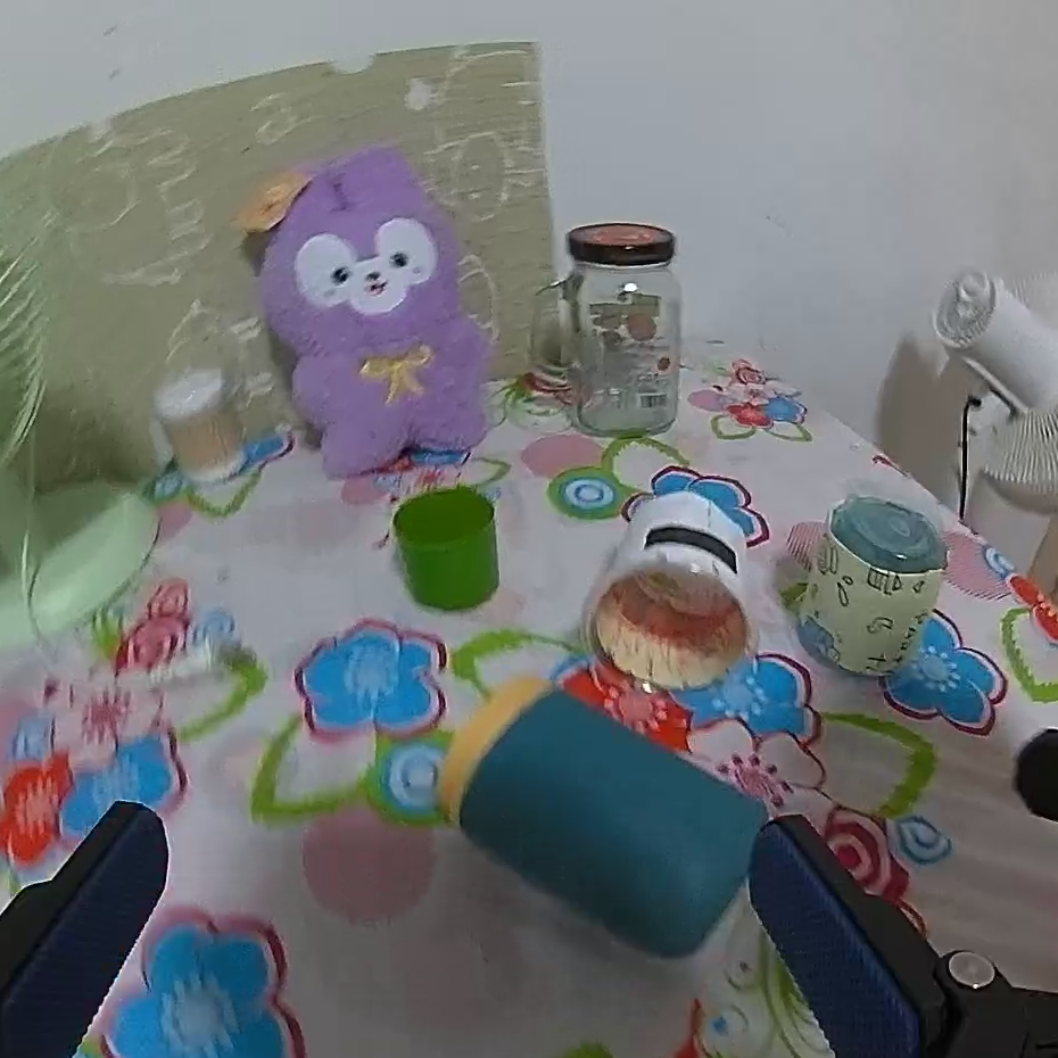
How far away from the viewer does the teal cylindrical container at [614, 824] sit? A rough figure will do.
22 cm.
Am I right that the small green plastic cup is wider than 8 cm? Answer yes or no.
No.
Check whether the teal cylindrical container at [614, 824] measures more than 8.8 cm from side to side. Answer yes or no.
No.
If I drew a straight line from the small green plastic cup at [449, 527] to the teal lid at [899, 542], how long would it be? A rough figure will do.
23 cm.
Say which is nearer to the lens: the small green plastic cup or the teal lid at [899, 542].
The teal lid.
